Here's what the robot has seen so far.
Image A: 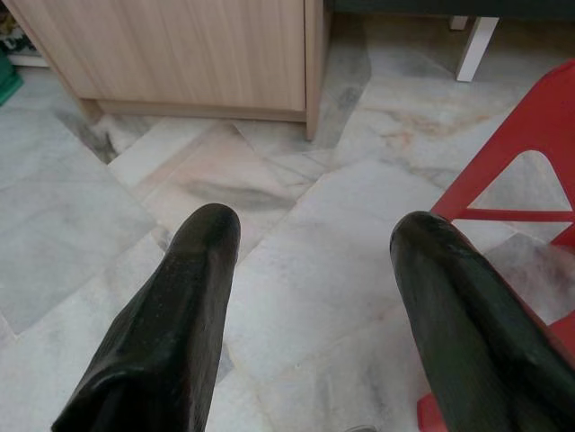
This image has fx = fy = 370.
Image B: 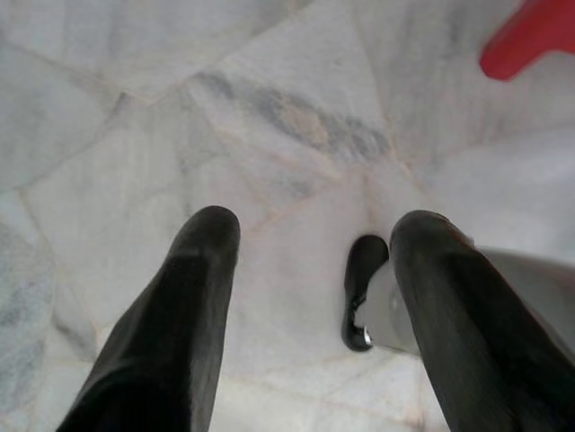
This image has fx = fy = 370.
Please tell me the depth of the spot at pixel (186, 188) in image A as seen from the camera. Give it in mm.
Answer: 789 mm
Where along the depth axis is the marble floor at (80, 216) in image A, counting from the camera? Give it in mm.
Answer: 771 mm
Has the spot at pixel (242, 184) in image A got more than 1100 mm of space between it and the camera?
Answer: no
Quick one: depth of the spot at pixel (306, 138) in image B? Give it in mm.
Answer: 654 mm
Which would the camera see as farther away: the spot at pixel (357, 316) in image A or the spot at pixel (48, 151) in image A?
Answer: the spot at pixel (48, 151) in image A
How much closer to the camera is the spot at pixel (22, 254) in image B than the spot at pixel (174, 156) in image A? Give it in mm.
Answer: 147 mm
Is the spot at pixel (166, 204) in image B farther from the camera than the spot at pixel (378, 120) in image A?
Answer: no
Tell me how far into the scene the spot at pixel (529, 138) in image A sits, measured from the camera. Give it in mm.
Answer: 340 mm
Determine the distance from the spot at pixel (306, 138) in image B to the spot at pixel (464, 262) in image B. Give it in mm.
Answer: 599 mm
